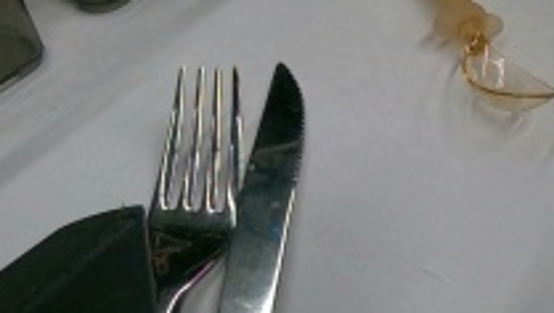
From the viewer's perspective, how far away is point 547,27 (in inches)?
8.60

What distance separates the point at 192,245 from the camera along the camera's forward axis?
0.503 feet

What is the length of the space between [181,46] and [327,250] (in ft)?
0.33

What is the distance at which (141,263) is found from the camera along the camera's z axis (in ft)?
0.27

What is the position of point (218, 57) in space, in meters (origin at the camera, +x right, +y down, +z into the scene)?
(-0.019, -0.035, 0.211)

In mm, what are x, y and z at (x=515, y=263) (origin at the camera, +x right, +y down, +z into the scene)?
(65, 29, 148)

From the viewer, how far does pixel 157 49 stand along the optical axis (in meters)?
0.21

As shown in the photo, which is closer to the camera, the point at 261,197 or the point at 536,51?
the point at 261,197

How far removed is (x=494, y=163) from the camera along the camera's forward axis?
0.17m

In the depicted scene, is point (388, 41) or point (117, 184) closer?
point (117, 184)

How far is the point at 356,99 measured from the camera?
19.4 centimetres

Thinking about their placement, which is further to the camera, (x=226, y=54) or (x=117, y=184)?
(x=226, y=54)

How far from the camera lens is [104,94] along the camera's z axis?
200 mm

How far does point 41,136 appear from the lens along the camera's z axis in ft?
0.62

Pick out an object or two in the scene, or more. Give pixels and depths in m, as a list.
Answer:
- wood-handled knife (261, 189): 0.165 m
- fork (197, 165): 0.175 m
- amber plastic spoon (475, 30): 0.204 m

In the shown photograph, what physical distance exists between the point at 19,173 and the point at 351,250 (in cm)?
9.7

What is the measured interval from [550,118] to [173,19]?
141 mm
